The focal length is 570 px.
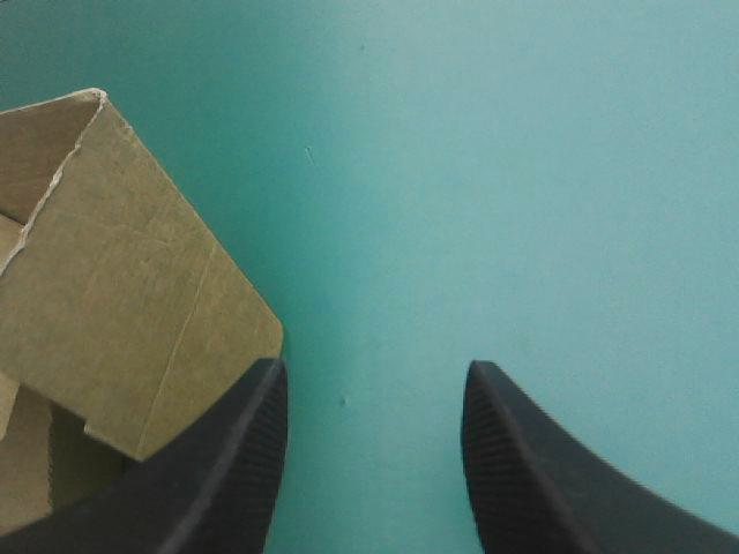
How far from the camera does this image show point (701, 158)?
32.8cm

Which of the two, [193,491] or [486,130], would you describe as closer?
[193,491]

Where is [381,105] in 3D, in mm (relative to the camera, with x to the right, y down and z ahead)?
(9, -100, 394)

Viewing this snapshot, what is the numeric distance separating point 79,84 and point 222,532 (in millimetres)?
489

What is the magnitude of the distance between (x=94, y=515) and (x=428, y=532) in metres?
0.261

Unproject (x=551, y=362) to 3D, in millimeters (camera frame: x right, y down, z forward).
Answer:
(98, 60, 307)

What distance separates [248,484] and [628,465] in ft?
0.815

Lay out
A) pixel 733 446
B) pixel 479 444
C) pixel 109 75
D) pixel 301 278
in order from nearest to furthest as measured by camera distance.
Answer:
pixel 479 444 < pixel 733 446 < pixel 301 278 < pixel 109 75

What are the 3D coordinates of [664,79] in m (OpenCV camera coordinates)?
(0.180, -0.104, 0.351)

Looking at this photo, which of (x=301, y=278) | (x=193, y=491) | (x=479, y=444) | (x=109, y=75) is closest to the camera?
(x=193, y=491)

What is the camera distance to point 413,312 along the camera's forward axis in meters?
0.336

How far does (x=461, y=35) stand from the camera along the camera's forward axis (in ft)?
1.307

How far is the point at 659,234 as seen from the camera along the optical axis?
0.317 meters

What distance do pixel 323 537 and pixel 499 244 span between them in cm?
18.9

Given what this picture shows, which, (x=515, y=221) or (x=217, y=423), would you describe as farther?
(x=515, y=221)

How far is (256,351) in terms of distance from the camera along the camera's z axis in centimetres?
30.9

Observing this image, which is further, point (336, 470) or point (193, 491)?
point (336, 470)

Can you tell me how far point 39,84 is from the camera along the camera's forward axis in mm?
487

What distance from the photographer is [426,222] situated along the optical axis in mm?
355

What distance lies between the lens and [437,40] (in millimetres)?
402

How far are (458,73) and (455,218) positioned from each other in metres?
0.107

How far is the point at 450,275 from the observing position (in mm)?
339

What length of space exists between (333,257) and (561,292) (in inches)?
5.45
